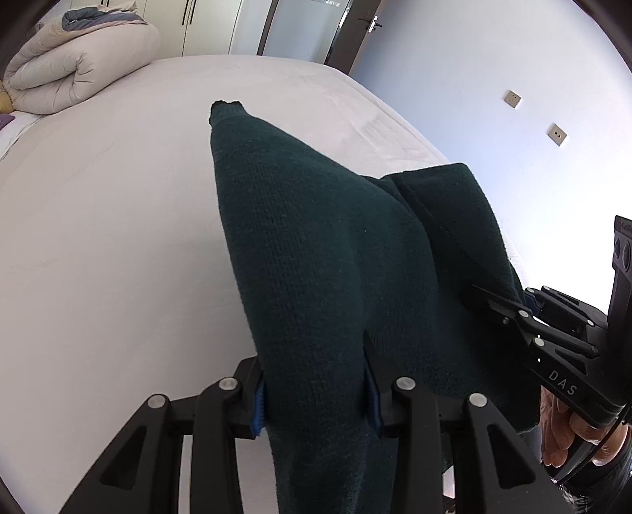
Input: How far off is point x=115, y=357 from whoever took this picture (cm)?
Output: 17.2
Input: Is the camera closer to point x=208, y=200 than to point x=332, y=302? Answer yes or no.
Output: no
Input: Depth estimate for point x=104, y=244, please. Measure in cm.
Output: 23.3
Input: how far is it point x=208, y=200 to point x=104, y=244
Measure in cm.
Output: 16.1
Input: How much further from the lens than point x=302, y=397 is point x=134, y=290 (cm)?
Output: 14.2
Input: What distance separates point x=134, y=290 from point x=302, y=397 (cm)?
Output: 24.1
Input: how far is point x=332, y=302 from point x=115, y=357 in real life
Measure in cm.
Output: 23.5
Input: How much distance separates the camera from point x=209, y=343 (cm)?
Output: 21.7
